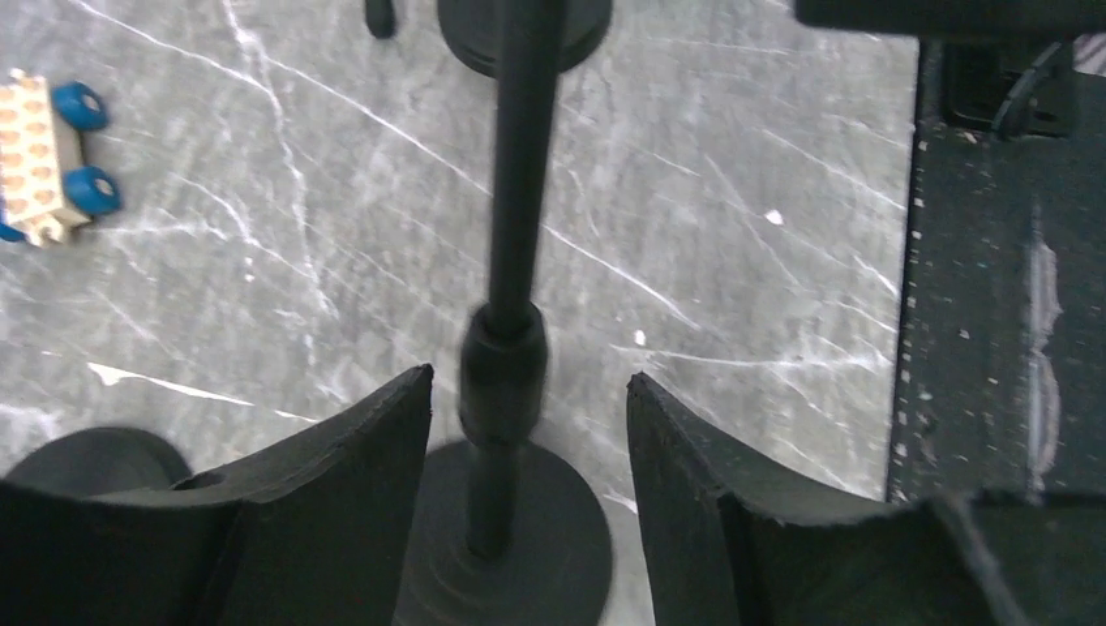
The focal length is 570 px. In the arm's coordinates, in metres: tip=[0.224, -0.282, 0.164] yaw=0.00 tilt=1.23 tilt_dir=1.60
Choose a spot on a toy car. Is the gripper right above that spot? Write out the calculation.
Toy car: pixel (59, 192)
Spot straight below the gripper: (528, 382)
Error right in the image: about -0.284 m
Error up in the image: about 0.135 m
Image right, in the arm's axes = (cos(yaw), sin(yaw)) = (cos(0.00), sin(0.00)) = (1.000, 0.000)
Image up, in the arm's axes = (-sin(yaw), cos(yaw)) = (0.000, 1.000)
Move = error right * image right + error up * image up = -0.284 * (1.000, 0.000) + 0.135 * (0.000, 1.000) = (-0.284, 0.135) m
Target = tip + move = (0.224, -0.282) + (-0.284, 0.135) = (-0.060, -0.147) m
Distance to move = sqrt((-0.284)^2 + 0.135^2) = 0.314 m
Lined up (within 0.02 m)? 0.314 >= 0.02, so no
